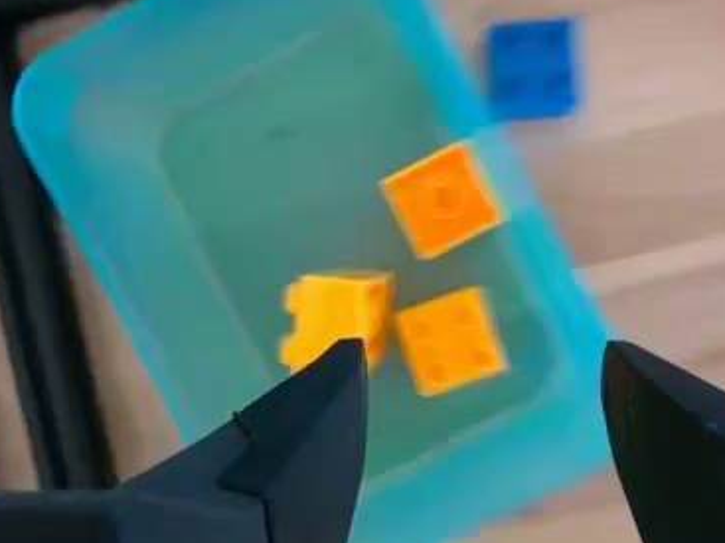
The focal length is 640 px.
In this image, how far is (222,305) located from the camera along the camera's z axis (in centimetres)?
25.7

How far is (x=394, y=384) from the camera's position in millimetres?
248

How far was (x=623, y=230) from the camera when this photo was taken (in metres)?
0.235

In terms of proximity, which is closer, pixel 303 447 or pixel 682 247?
pixel 303 447

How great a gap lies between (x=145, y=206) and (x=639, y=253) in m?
0.192

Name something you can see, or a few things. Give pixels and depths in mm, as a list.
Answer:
- green bin [161,162]: 259 mm
- blue block [532,68]: 219 mm

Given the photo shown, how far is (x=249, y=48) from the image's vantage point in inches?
9.80

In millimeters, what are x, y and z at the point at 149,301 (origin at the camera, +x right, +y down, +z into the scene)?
(-81, 11, 253)

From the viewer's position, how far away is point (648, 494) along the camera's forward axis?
81 millimetres

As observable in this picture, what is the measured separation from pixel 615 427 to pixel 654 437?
1.2 centimetres

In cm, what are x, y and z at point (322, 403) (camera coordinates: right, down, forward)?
(-0.5, 1.7, 8.2)

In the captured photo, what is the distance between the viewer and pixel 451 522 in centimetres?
24.6

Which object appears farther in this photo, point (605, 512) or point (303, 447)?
point (605, 512)

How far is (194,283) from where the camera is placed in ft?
0.842

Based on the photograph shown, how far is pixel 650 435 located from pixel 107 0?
0.239m

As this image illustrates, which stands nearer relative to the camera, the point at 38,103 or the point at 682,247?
the point at 38,103

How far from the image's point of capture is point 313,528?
0.247ft

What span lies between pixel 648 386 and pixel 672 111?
7.16 inches
